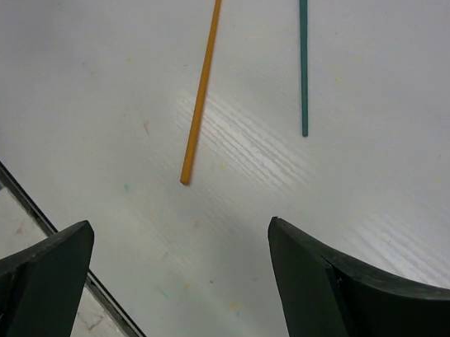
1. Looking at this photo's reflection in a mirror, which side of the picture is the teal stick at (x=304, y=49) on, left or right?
Left.
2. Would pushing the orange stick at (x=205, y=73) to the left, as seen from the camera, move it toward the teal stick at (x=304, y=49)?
No.
